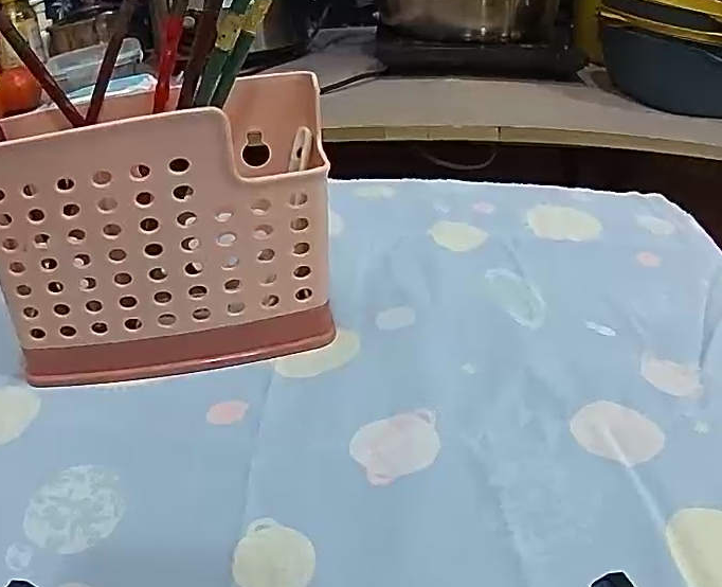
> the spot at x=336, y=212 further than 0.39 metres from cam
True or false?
true
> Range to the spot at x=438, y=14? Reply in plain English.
Approximately 0.804 metres.
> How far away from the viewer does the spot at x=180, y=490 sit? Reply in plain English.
That's 0.278 metres.
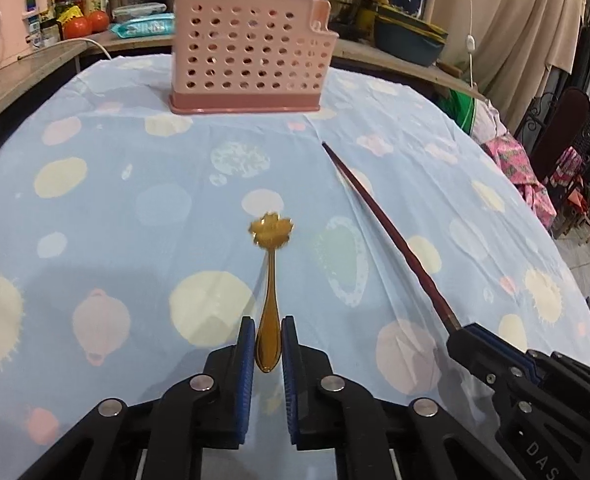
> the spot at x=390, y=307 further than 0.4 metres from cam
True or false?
false
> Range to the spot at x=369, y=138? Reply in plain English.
Approximately 0.325 metres.
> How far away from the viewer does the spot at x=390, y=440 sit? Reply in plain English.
That's 0.064 metres.
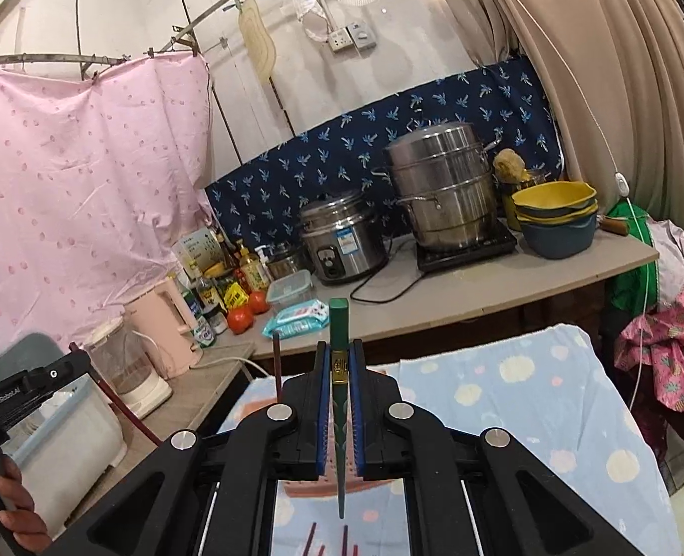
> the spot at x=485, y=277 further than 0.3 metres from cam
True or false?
true
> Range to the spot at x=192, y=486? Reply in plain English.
Approximately 0.055 metres.
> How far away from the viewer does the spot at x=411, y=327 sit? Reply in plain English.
That's 0.641 metres.
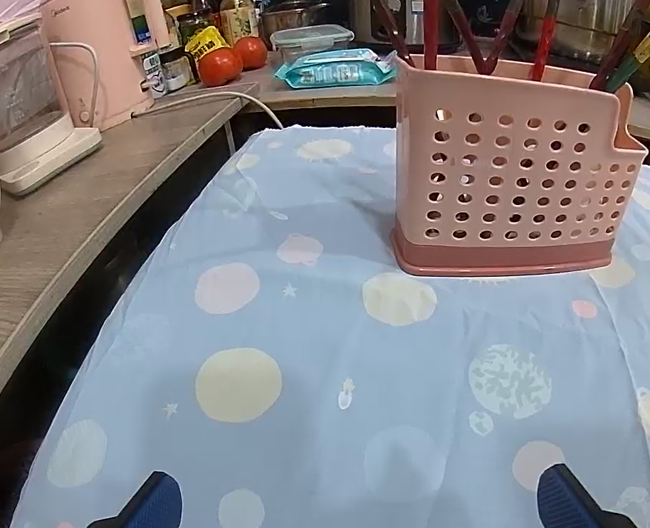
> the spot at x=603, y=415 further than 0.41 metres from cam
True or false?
false
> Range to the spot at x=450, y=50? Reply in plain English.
Approximately 0.846 metres.
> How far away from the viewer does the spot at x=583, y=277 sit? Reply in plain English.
That's 0.293 metres.
